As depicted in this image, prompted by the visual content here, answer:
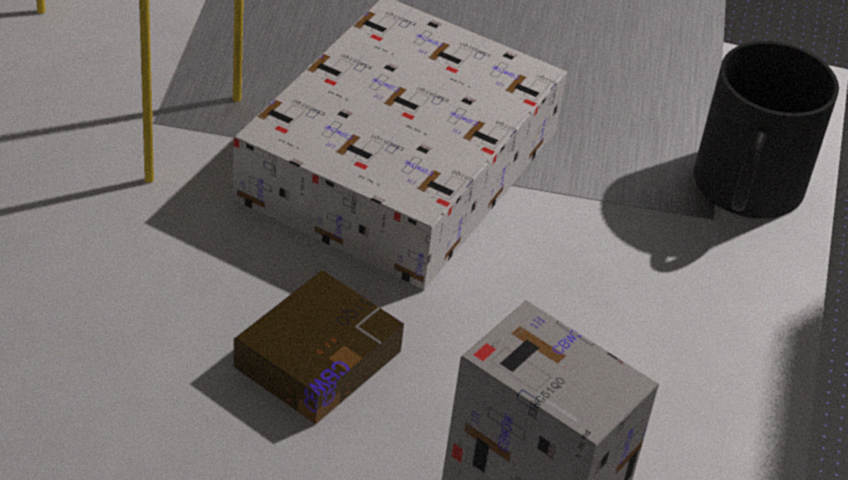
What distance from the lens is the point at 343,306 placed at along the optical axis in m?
1.166

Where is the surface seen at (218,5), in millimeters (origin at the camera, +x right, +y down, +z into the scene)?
(-172, -196, 1442)

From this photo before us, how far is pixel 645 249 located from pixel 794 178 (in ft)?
0.411

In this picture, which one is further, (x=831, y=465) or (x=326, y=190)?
(x=831, y=465)

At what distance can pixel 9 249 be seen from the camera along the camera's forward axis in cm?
121.8

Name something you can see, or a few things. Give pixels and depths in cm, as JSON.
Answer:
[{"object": "box", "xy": [398, 139], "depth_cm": 124.4}]

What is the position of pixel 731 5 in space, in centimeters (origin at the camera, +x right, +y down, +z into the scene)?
(52.3, -39.8, 293.5)

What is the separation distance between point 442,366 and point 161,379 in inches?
7.44

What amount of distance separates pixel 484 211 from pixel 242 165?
0.595 feet

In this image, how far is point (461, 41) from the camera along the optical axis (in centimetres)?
133.4

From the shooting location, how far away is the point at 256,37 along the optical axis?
4.645 ft

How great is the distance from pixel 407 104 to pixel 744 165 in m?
0.249

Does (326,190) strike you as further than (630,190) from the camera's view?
No

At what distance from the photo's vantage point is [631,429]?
978 mm

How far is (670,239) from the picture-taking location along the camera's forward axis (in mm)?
1286

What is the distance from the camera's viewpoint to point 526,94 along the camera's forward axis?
129.4cm

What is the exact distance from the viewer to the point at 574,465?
3.149 ft

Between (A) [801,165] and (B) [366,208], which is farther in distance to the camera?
(A) [801,165]
